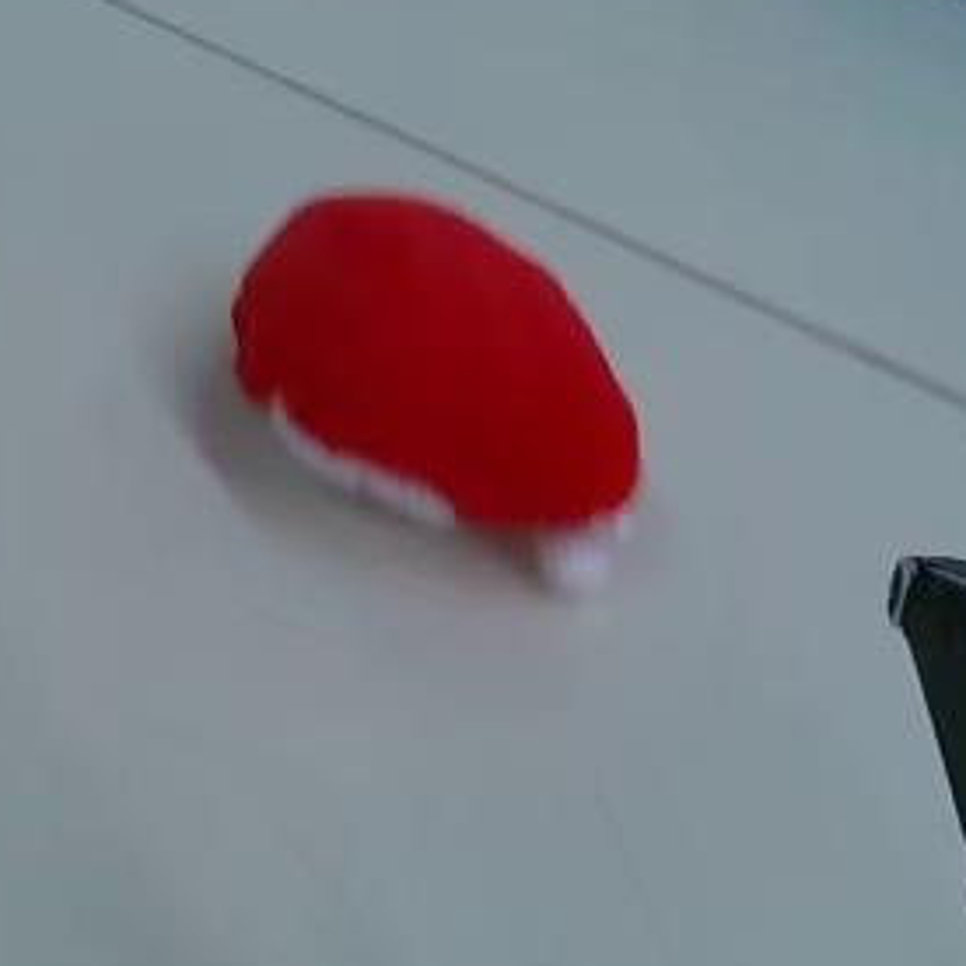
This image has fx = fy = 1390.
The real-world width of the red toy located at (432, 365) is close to 46 mm.
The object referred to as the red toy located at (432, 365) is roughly 68 mm long.
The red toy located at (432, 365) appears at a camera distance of 203 mm.
